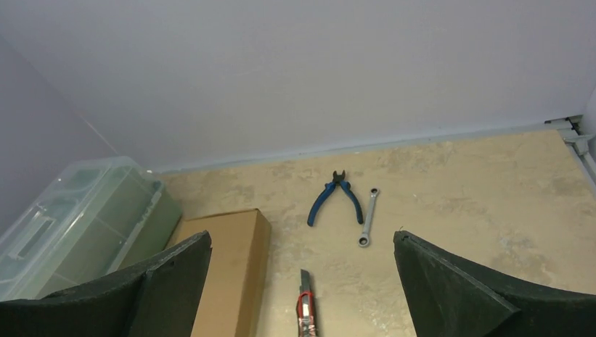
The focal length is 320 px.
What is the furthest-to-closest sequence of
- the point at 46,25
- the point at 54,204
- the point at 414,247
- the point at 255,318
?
the point at 46,25 > the point at 54,204 > the point at 255,318 > the point at 414,247

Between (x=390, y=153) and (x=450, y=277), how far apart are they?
0.66 m

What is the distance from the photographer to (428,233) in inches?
21.99

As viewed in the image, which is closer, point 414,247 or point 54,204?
point 414,247

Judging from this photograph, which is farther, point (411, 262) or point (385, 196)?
point (385, 196)

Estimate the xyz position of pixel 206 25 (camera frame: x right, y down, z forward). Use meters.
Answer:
(-0.179, -0.282, 0.623)

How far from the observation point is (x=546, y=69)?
1.872 ft

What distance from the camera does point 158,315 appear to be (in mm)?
94

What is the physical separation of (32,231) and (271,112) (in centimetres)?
52.6

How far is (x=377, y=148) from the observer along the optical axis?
74.4 centimetres

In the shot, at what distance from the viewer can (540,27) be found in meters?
0.52

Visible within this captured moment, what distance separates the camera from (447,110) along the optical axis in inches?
26.34

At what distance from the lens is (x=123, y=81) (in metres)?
0.77

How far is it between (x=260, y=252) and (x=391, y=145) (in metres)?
0.39

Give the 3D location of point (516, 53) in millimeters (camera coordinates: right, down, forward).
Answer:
(397, -210, 558)

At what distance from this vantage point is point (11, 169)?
2.379 ft

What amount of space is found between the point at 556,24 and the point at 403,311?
539 millimetres

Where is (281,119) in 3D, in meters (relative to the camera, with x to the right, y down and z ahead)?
(-0.040, -0.119, 0.767)

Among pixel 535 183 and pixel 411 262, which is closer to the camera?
pixel 411 262

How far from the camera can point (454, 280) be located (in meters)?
0.09

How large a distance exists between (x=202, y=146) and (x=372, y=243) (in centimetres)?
54.8

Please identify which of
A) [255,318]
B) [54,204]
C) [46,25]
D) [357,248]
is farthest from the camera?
[46,25]

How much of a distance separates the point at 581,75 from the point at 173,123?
90.1cm
